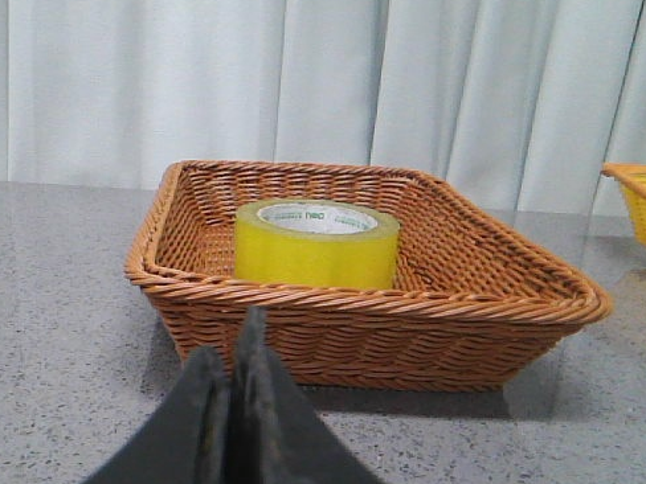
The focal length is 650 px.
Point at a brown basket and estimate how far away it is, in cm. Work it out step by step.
Pixel: (371, 336)
Edges: (126, 263), (601, 289)
Span in the image = sqrt((601 - 126)^2 + (289 - 263)^2) = 476 px
Real span: about 23.7 cm
Depth = focal length * real span / span in the image = 650 * 23.7 / 476 = 32.4 cm
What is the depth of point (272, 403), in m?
0.09
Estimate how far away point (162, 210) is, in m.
0.43
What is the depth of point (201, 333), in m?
0.32
